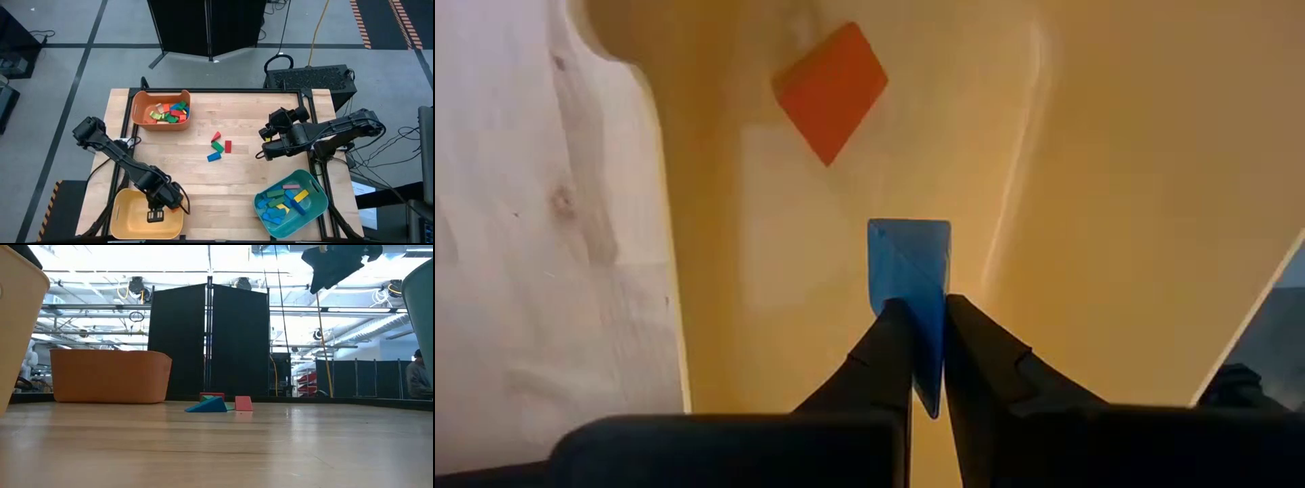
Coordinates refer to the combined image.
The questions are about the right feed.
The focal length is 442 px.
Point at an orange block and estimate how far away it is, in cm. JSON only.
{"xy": [831, 89], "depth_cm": 18.6}
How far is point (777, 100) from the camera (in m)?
0.183
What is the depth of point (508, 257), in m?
0.188
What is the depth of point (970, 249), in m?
0.255
